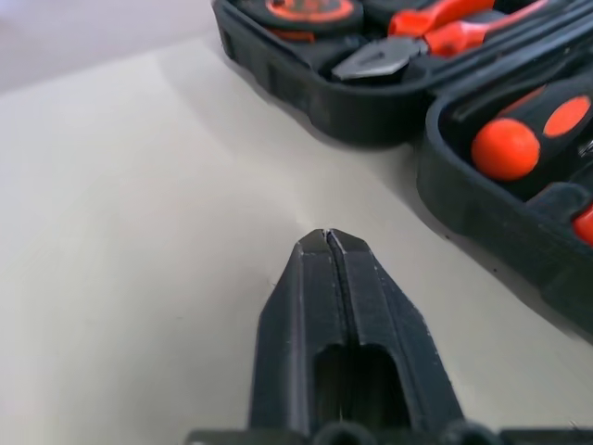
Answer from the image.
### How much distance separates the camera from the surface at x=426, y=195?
12.1 cm

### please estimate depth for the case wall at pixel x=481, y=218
10.5 cm

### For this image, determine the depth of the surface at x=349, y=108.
13.6 cm

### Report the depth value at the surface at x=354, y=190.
13.7 cm

